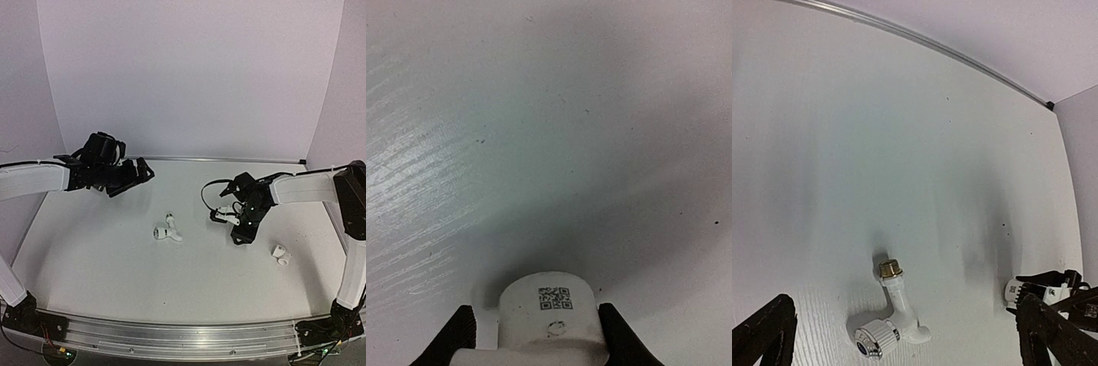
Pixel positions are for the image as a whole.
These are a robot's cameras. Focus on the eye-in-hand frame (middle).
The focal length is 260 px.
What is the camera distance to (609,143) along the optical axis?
0.302 ft

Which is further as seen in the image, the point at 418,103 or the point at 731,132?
the point at 731,132

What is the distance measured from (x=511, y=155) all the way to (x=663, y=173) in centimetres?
6.1

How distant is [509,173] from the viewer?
8.7 centimetres

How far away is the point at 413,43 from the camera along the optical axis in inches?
2.71

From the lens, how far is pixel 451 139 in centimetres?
8.0

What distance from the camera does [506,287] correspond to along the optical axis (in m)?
0.098

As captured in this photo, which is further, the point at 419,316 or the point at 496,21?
the point at 419,316

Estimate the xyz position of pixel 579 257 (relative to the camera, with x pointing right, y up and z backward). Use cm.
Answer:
(1.2, -2.9, -10.1)

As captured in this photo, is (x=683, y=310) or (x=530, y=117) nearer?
(x=530, y=117)

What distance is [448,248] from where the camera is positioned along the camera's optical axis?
0.290ft

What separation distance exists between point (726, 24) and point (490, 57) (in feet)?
0.368

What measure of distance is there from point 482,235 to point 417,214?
24 millimetres

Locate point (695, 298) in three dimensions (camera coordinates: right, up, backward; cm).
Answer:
(8.7, -6.7, -12.8)

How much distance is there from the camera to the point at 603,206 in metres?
0.098

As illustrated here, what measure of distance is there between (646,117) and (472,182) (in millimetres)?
68

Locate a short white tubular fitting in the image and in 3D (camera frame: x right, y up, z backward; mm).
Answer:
[552, 311], at (1, -38, -72)

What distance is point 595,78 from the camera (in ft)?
0.279
